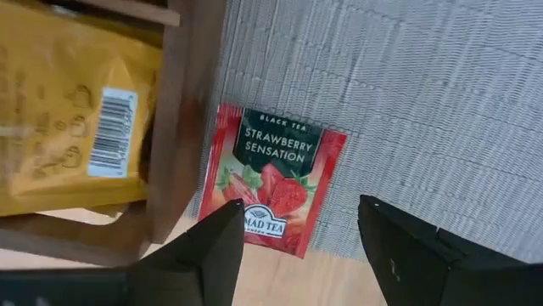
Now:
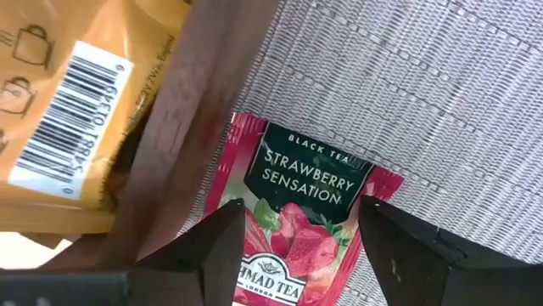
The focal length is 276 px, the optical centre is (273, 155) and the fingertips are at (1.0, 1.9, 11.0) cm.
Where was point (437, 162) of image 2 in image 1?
[353, 116]
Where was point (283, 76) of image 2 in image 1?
[230, 75]
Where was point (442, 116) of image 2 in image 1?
[349, 82]
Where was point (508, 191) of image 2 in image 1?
[410, 127]
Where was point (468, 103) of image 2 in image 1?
[365, 69]
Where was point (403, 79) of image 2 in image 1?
[314, 61]
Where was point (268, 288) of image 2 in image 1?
[260, 227]
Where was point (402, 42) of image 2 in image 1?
[307, 35]
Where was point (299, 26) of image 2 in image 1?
[232, 39]
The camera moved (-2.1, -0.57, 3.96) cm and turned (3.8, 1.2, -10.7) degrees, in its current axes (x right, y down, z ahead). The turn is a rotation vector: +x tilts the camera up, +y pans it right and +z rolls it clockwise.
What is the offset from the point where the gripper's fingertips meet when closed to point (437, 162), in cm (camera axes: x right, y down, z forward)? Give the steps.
Same point in image 1: (353, 116)
Lens distortion: small
Without the rotation = (353, 116) rotated by (-3.8, -1.2, 10.7) degrees = (350, 149)
Shift in x = 350 - 437 = -87 px
Pixels from centre = 350 - 273 = 77 px
Depth = (focal length * move right - pixels from centre * move ahead) / shift = (276 * (-2.1) - 77 * 3.96) / (-87) = (-579.6 - 304.92) / (-87) = -884.52 / (-87) = 10.2 cm
Right of the camera = (x - centre x) * depth / focal length = (437 - 273) * 10.2 / 276 = 6.1 cm
Down from the camera = (y - centre y) * depth / focal length = (162 - 155) * 10.2 / 276 = 0.3 cm
Offset = (right, down, depth) - fingertips = (6.1, 0.3, 10.2) - (1.0, 1.9, 11.0) = (5.1, -1.6, -0.8) cm
If I closed now, would that point be between the fingertips? no
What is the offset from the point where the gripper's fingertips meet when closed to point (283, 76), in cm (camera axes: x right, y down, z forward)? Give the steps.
Same point in image 1: (230, 75)
Lens distortion: small
Without the rotation = (230, 75) rotated by (-3.8, -1.2, 10.7) degrees = (239, 87)
Shift in x = 239 - 283 = -44 px
Pixels from centre = 239 - 273 = -34 px
Depth = (focal length * move right - pixels from centre * move ahead) / shift = (276 * (-2.1) - (-34) * 3.96) / (-44) = (-579.6 - (-134.64)) / (-44) = -444.96 / (-44) = 10.1 cm
Right of the camera = (x - centre x) * depth / focal length = (283 - 273) * 10.1 / 276 = 0.4 cm
Down from the camera = (y - centre y) * depth / focal length = (76 - 155) * 10.1 / 276 = -2.9 cm
Offset = (right, down, depth) - fingertips = (0.4, -2.9, 10.1) - (1.0, 1.9, 11.0) = (-0.6, -4.8, -0.9) cm
If I closed now, would that point be between the fingertips? no
